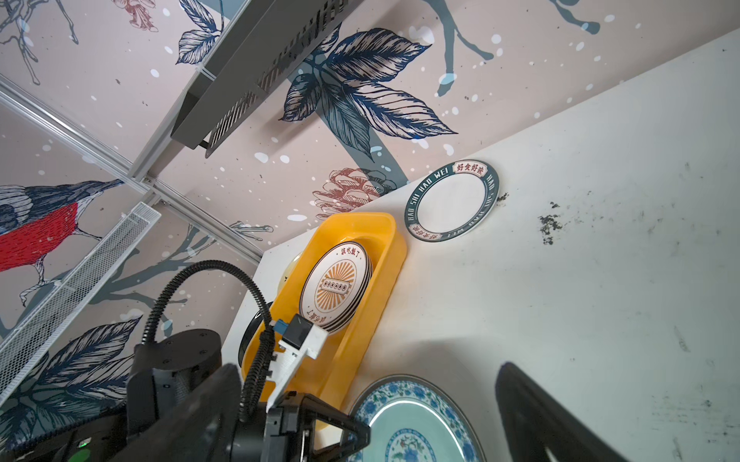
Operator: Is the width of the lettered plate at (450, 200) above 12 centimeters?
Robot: Yep
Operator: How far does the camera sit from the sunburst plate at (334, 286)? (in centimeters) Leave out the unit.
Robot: 52.2
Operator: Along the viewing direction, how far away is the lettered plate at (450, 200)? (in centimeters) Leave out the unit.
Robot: 49.3
